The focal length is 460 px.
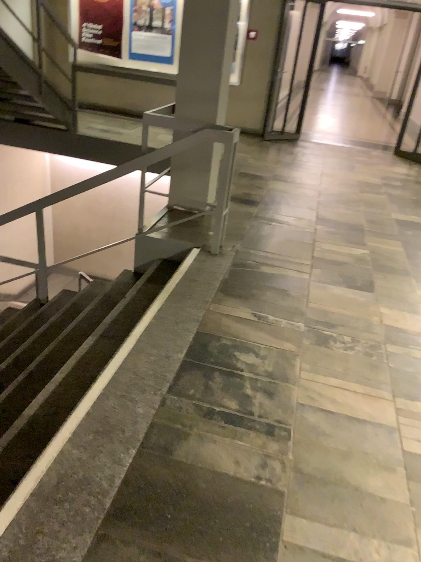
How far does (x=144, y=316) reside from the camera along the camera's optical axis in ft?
8.85

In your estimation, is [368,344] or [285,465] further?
[368,344]

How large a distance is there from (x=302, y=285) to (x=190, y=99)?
1.86m

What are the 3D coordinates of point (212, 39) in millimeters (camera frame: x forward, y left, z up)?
(3701, -24, 1877)

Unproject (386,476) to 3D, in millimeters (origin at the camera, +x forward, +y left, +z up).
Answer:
(1825, -694, -793)

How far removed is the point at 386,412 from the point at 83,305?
2270mm

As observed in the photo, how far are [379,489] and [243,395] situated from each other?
677 mm

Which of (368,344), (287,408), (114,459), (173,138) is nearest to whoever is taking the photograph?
(114,459)

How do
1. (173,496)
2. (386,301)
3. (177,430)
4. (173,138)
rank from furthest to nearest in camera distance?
(173,138) > (386,301) > (177,430) > (173,496)

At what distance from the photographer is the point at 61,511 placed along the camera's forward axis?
60.3 inches

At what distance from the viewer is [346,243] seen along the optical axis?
4.03m

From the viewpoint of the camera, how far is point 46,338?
304 centimetres

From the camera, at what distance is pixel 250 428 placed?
6.47 feet

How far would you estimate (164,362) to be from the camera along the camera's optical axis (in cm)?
230

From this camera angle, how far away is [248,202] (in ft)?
15.6

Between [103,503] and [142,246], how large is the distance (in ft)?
7.97

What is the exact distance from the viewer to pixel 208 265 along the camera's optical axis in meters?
3.32

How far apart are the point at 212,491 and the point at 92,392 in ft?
2.21

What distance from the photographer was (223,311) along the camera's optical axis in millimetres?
2781

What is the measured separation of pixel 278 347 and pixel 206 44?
2563mm

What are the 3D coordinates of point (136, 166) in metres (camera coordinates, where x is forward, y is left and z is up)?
(3.48, 0.55, 0.81)

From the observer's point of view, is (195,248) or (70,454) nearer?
(70,454)

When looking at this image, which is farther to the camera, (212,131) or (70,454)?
(212,131)
